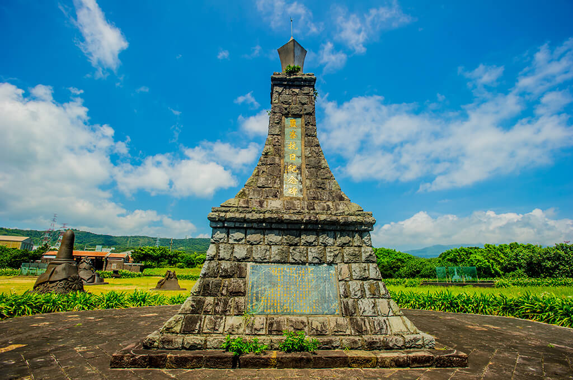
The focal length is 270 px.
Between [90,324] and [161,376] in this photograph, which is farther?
[90,324]

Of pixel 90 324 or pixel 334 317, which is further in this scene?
pixel 90 324

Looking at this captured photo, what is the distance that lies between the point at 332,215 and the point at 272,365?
2687 mm

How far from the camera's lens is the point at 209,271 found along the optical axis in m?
4.90

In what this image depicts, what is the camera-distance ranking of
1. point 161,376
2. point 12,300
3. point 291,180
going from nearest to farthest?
point 161,376 → point 291,180 → point 12,300

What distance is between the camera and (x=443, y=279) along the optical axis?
2292 cm

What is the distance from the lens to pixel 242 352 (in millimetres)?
4160

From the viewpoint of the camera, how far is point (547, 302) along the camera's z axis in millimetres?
7934

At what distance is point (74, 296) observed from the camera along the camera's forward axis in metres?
9.09

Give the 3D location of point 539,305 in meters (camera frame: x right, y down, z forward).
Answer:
(7.49, 3.43, 8.02)

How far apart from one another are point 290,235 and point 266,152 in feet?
6.47

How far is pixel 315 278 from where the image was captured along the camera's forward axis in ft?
16.4

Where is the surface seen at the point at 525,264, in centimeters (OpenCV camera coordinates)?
(2192, 684, 2486)

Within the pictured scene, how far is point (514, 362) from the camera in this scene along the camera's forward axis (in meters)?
4.42

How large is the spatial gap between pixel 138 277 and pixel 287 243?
30.0 m

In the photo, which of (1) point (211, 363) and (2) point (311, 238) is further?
(2) point (311, 238)

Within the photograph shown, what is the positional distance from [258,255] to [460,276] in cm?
2362

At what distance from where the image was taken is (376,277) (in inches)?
203

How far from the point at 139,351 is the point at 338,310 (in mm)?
3276

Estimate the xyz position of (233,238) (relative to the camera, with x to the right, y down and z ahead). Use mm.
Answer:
(-994, 921, 5102)

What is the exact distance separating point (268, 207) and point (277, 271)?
4.14ft

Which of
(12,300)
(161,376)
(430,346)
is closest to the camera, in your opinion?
(161,376)

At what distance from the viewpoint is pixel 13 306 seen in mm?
7633
